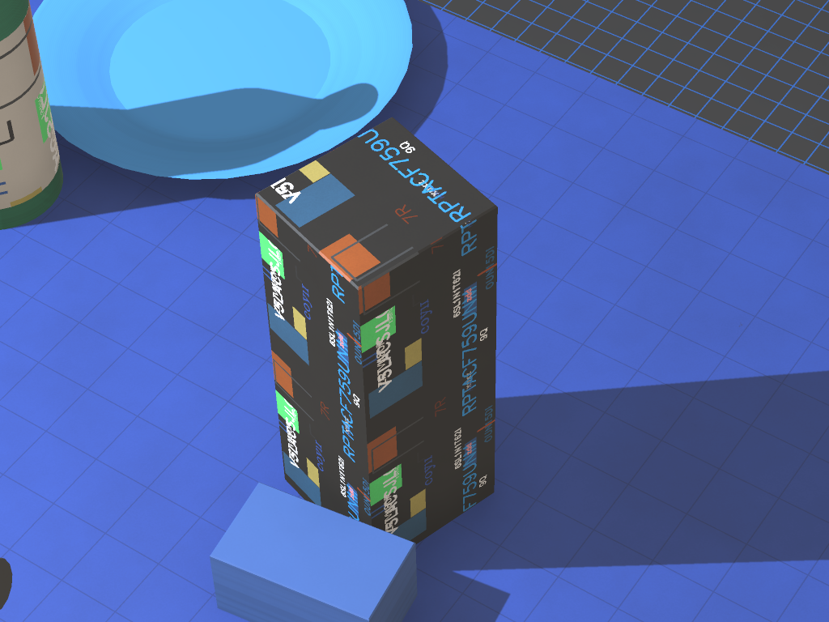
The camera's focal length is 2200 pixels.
Input: The plate near (218, 78) to the box near (383, 331), how far?
Output: ~37.2 cm
Input: The block near (310, 564) to pixel (626, 47), how far?
Output: ~126.8 cm
Input: Pixel (32, 387) to pixel (406, 115), how far?
Output: ~26.4 cm
Input: Pixel (665, 217) to pixel (406, 62), how far?
Output: ~17.0 cm
Input: Pixel (504, 333) to pixel (436, 0), how far?
Output: ~114.4 cm
